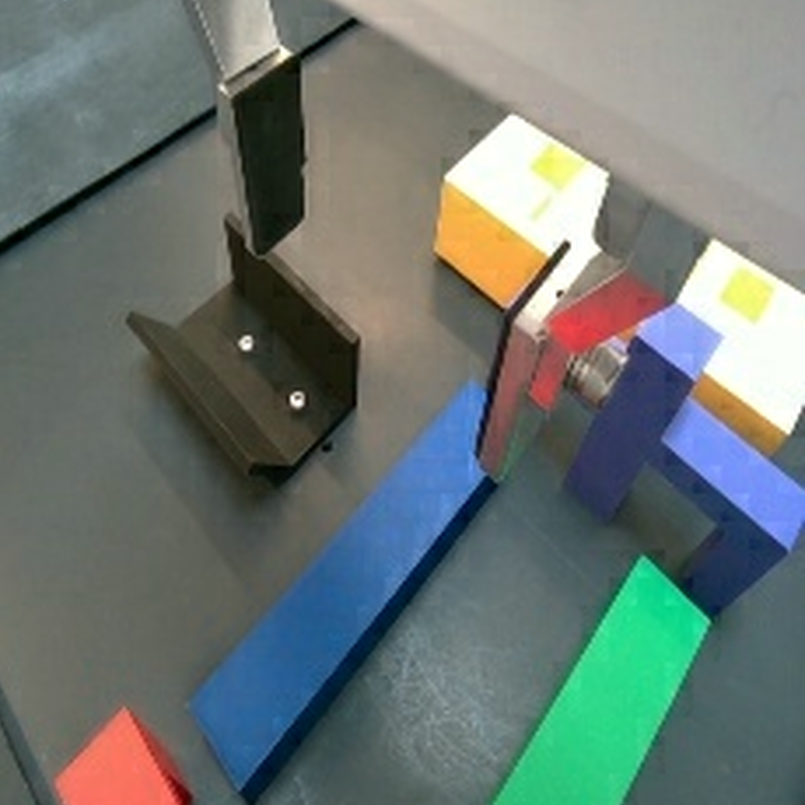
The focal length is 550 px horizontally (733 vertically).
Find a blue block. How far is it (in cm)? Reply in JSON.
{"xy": [257, 708], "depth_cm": 23.8}
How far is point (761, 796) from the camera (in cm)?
25.8
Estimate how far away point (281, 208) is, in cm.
16.6
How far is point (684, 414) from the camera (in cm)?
26.9
